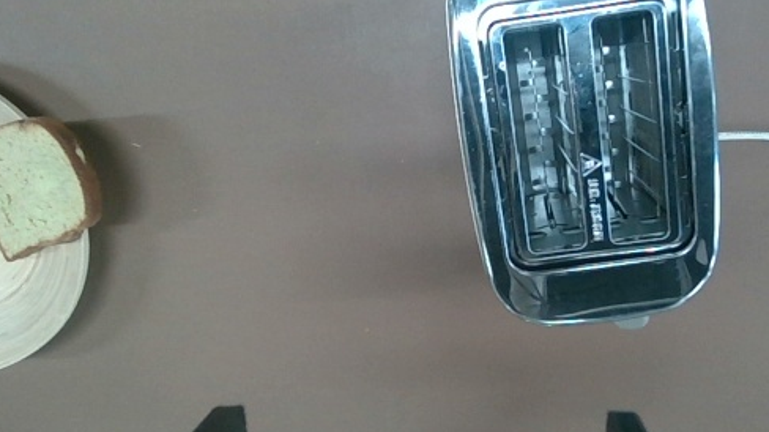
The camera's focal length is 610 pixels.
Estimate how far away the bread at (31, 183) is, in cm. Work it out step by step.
Real size ≈ 10.8 cm
Edges: (3, 126), (61, 242)
Apparent size = √((61 - 3)² + (242 - 126)²) = 130 px
Distance from the camera = focal length × real size / apparent size = 610 × 10.8 / 130 = 50.7 cm
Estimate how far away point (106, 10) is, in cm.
54.7
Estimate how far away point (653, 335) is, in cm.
59.7
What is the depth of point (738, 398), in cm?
60.9
